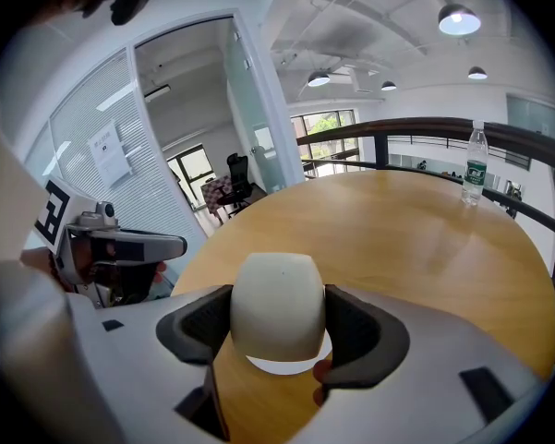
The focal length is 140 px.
1. What's the camera depth reading for the cup? Tell me briefly. (Use can't see it if it's out of view.)
From where the picture was taken, the cup is about 66 mm away.
